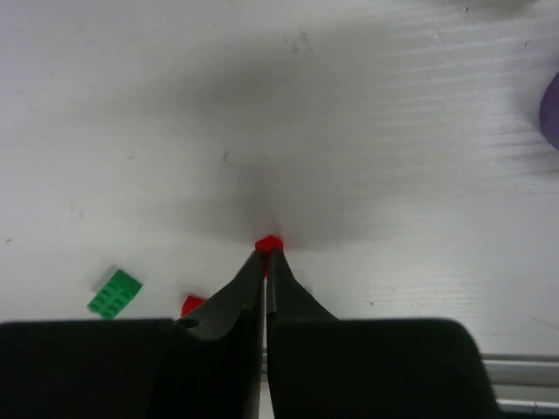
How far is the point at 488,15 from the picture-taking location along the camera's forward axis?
0.100 m

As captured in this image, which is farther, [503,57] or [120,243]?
[120,243]

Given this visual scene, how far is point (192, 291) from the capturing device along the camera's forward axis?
0.183m

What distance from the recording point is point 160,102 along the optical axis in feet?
0.432

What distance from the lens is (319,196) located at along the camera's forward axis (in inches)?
5.55

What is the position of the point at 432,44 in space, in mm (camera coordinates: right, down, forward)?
(47, -52, 106)

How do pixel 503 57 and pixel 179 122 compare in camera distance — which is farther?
pixel 179 122

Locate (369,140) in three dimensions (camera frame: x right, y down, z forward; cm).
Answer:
(3.2, -2.6, 12.6)

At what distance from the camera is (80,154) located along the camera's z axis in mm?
150

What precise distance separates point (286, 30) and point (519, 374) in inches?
7.56

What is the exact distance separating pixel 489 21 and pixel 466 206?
2.49 inches

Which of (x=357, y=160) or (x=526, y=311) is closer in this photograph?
(x=357, y=160)

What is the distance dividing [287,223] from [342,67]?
0.067 metres

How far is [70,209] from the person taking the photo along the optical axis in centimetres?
16.8

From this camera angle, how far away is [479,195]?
129 millimetres

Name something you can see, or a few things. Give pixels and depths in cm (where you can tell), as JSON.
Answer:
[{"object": "loose green brick", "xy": [113, 291], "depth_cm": 18.1}, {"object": "tiny brick", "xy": [269, 243]}]

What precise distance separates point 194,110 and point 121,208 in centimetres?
6.4

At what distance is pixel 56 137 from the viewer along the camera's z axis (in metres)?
0.147
